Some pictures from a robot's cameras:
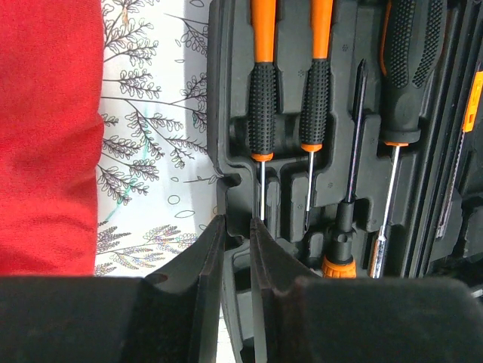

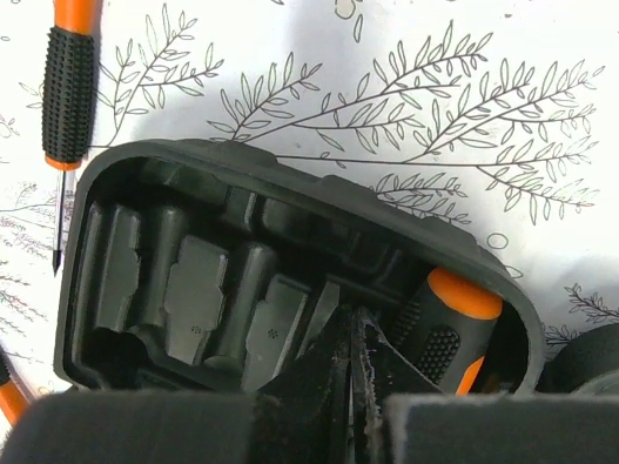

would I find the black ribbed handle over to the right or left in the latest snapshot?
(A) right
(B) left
(B) left
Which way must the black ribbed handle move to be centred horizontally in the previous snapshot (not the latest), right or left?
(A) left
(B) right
(A) left
